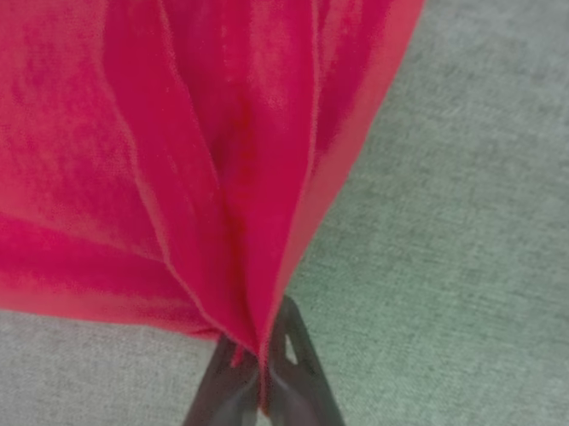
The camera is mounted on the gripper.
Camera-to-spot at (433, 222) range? 0.092 m
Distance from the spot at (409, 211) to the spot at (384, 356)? 0.037 m
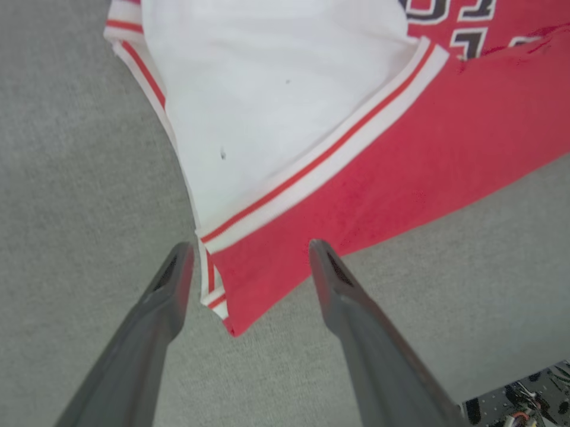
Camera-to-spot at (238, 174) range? 0.165 m
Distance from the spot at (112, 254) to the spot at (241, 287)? 0.078 m
